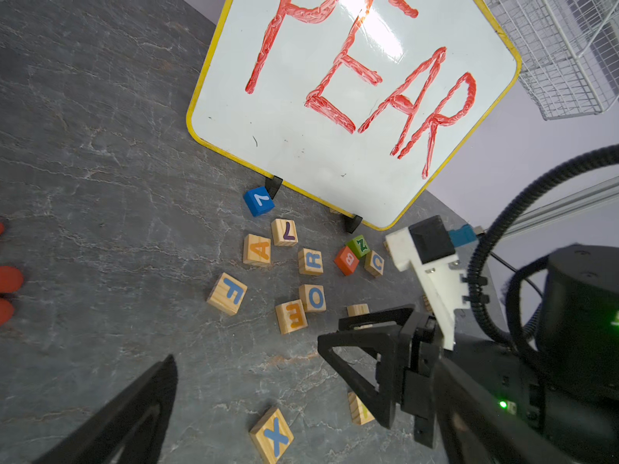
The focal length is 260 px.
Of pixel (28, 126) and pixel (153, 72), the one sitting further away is pixel (153, 72).
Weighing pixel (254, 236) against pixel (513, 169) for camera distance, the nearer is pixel (254, 236).
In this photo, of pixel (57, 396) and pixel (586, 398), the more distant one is pixel (57, 396).
